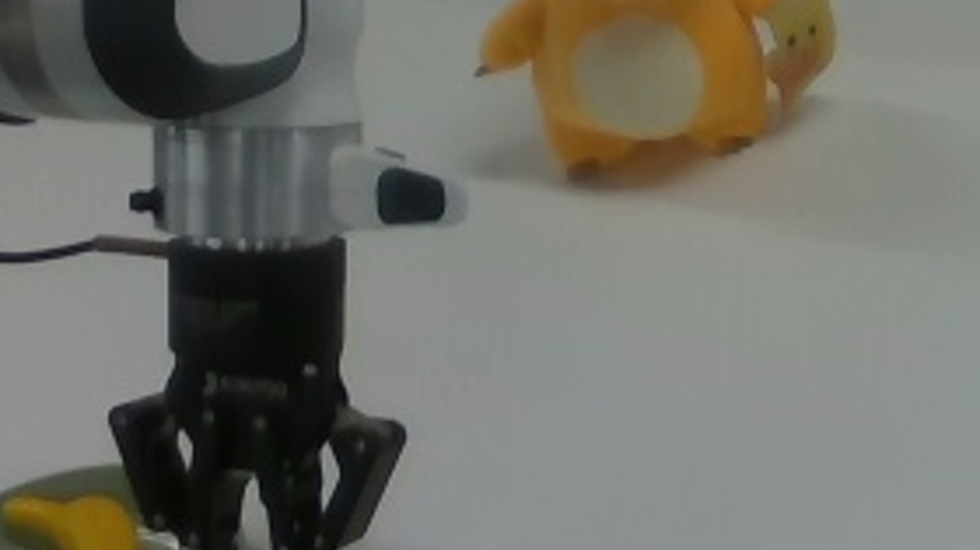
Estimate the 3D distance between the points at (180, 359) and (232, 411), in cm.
3.7
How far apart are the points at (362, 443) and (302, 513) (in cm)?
6.2
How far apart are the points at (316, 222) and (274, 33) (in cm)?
9.4
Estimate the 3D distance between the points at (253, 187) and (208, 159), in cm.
2.2
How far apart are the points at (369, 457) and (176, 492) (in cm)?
11.7
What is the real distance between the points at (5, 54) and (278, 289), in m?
0.156
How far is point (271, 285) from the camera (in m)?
0.897
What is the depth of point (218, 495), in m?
0.937
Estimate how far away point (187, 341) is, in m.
0.903
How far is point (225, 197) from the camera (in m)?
0.884
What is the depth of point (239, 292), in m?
0.895
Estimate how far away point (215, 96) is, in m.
0.838
